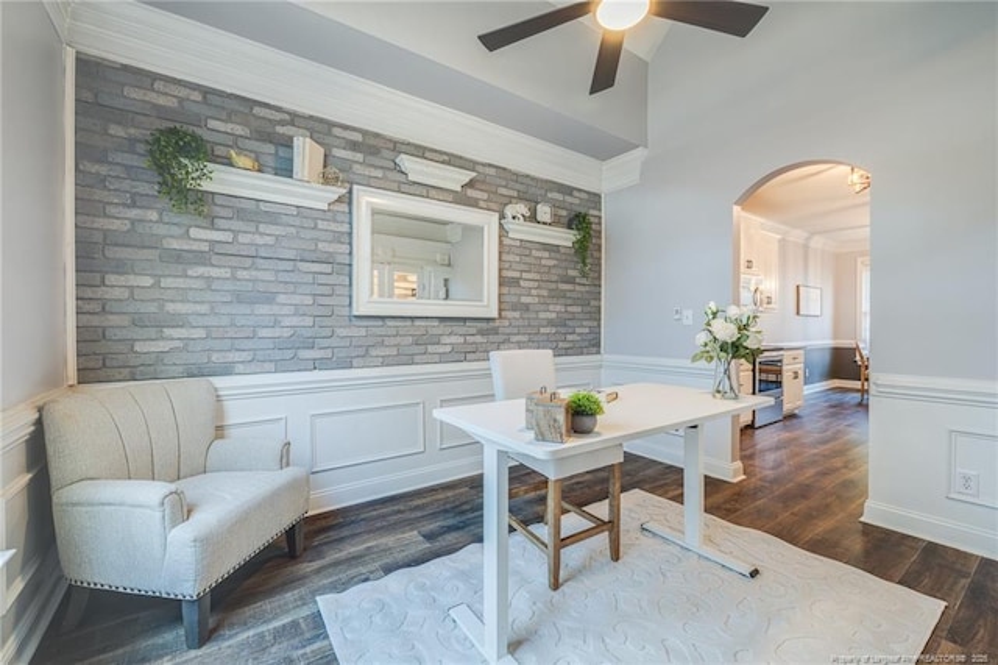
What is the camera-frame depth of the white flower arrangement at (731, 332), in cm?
205.9
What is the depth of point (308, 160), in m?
2.430
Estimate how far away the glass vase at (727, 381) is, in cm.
208.6
